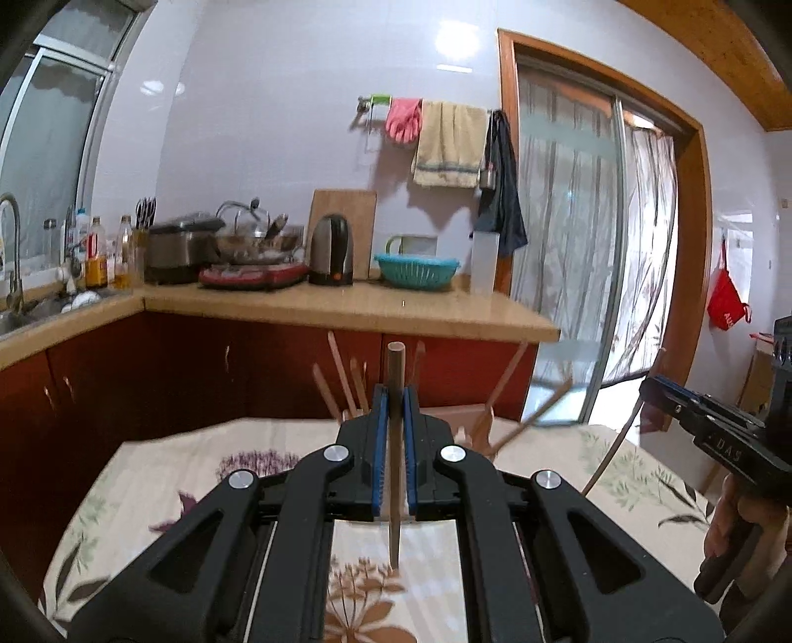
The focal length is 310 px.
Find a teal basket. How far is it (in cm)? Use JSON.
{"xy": [405, 271], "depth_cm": 94.2}
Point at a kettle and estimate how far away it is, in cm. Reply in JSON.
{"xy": [331, 262], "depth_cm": 91.6}
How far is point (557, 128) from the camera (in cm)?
123.6
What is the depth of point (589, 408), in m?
1.451
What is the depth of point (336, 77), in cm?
100.1
